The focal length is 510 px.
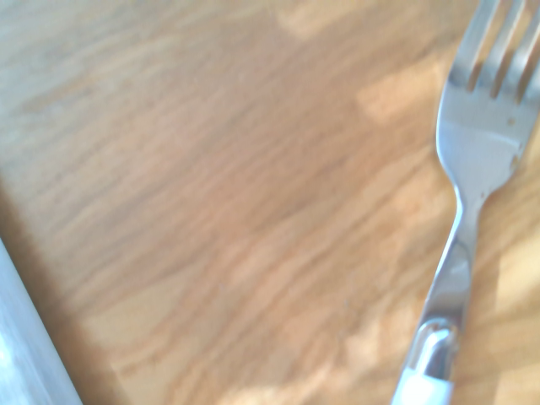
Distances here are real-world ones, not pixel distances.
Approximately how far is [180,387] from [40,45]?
0.113 meters

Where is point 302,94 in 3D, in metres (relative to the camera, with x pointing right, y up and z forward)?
(0.010, 0.032, 0.159)

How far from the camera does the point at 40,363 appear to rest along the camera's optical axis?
151mm

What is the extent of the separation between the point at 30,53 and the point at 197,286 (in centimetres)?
8.7

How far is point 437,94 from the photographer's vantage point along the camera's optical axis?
16.0cm

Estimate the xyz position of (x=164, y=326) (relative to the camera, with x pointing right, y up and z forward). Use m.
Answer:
(-0.033, -0.040, 0.160)

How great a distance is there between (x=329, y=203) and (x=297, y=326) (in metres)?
0.040

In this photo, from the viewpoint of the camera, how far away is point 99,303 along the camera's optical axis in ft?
0.523

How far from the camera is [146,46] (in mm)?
156

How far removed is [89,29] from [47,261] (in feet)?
0.236

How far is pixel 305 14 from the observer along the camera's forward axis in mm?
158

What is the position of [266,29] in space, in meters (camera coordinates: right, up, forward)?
(-0.001, 0.052, 0.157)

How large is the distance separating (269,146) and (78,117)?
5.9 centimetres

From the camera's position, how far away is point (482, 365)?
16.4 cm

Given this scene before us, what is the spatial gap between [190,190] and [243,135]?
24mm

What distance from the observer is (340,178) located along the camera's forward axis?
0.526 feet

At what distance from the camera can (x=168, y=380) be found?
161 mm

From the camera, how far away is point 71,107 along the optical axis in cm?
15.7
